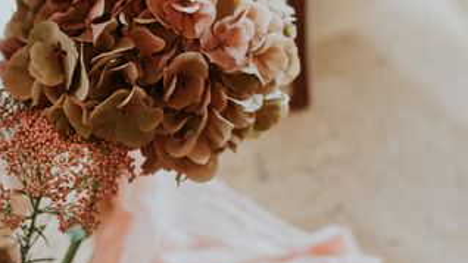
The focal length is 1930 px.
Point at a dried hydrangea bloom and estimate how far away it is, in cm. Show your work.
Location: (155, 38)
Edge pixels: (16, 9), (299, 68)
Apparent size = sqrt((299 - 16)^2 + (68 - 9)^2) = 289 px
Real size ≈ 19.1 cm
Depth = focal length * real size / apparent size = 1930 * 19.1 / 289 = 127.6 cm
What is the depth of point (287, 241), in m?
1.94
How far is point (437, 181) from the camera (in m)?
2.05
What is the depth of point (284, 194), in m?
2.02
